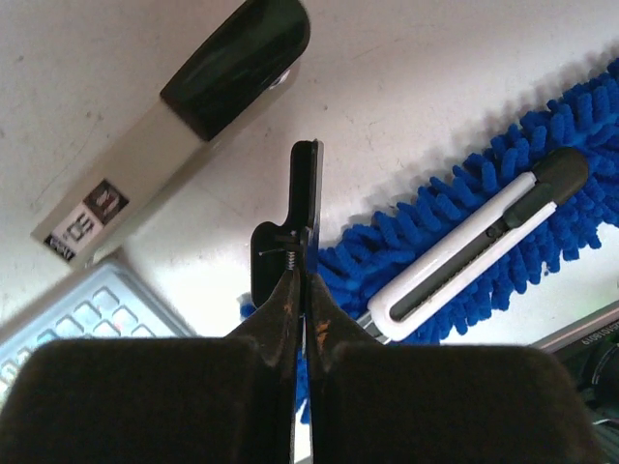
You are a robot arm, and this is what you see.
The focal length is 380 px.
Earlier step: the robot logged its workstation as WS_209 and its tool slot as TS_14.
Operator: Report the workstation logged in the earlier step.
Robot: WS_209
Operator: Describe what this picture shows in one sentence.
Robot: A gripper holds a small black clip over a pale surface with a grey and black stapler, a keypad device, a fluffy blue strip and a white and black box cutter.
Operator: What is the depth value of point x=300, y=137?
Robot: 8.3 inches
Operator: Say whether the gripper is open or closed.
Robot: Closed on an object
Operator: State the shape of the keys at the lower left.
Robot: Rounded rectangles
